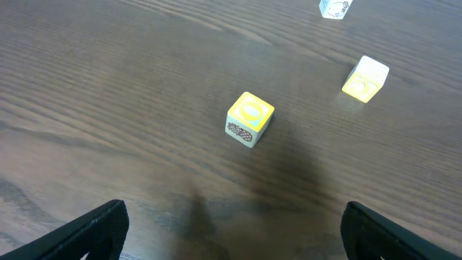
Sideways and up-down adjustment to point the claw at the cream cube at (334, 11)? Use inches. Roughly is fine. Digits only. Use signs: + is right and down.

5, -3

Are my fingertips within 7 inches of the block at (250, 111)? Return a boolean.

true

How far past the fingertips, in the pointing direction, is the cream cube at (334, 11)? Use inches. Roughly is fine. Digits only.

11

